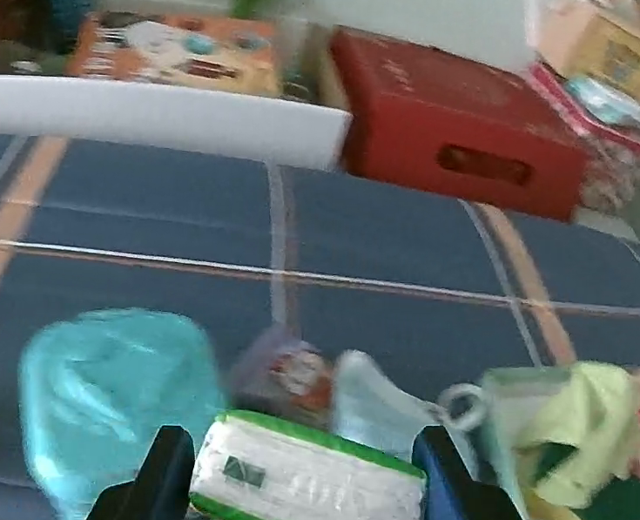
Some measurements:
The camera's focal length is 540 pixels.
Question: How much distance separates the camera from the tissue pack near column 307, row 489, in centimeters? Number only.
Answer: 9.6

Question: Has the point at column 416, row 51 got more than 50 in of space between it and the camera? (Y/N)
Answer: N

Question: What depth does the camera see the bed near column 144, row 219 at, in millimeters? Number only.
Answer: 385

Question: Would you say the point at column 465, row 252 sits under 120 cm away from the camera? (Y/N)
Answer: Y

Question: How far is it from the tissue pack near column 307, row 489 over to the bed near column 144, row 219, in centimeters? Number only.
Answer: 32.5

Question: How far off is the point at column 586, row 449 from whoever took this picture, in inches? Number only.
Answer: 9.6

